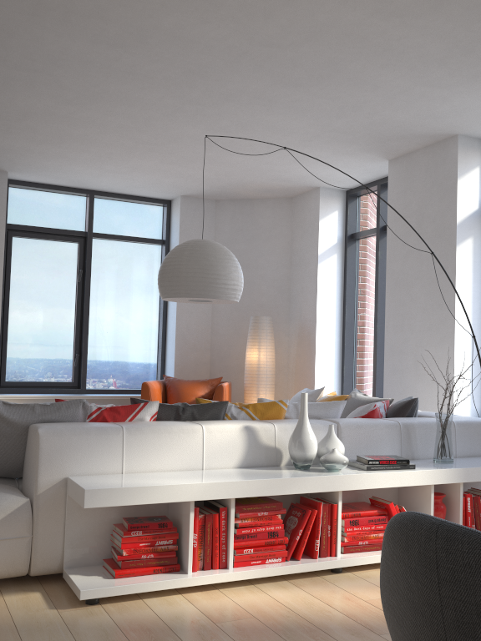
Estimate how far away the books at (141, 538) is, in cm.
345.9
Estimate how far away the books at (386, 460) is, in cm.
402.5
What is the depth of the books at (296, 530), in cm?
375.0
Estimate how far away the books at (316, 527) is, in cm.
379.4
